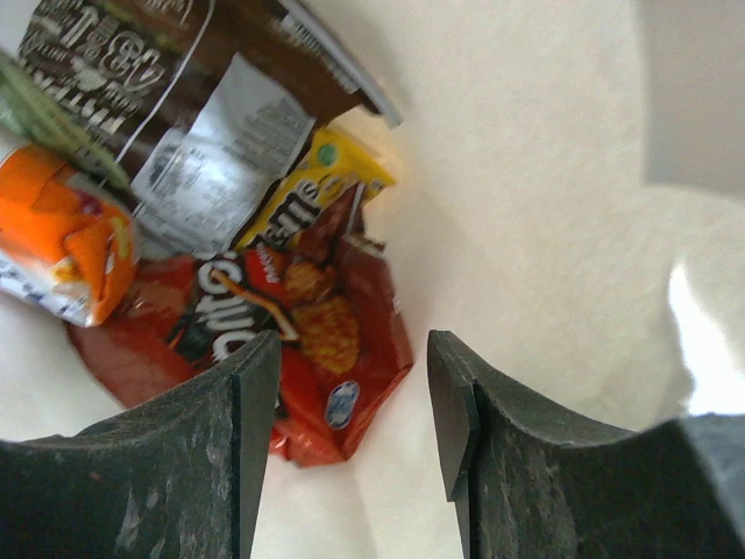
[request] Would the yellow candy pack seen at x=316, y=192 have to shift right in the image to move horizontally toward the orange packet seen at x=58, y=245?
[reply] no
[request] If the orange packet seen at x=58, y=245 and the yellow candy pack seen at x=316, y=192 traded places, would the yellow candy pack seen at x=316, y=192 then be on the right or left of the orange packet seen at x=58, y=245 in the photo?
[reply] left
[request] In a depth map from this camera where larger values mean farther, would the yellow candy pack seen at x=316, y=192 have a larger value than the orange packet seen at x=58, y=245?
[reply] yes
[request] A robot must accept the correct claim about distance to the camera. Which does it accept: the orange packet seen at x=58, y=245 is nearer or the yellow candy pack seen at x=316, y=192 is nearer?
[reply] the orange packet is nearer
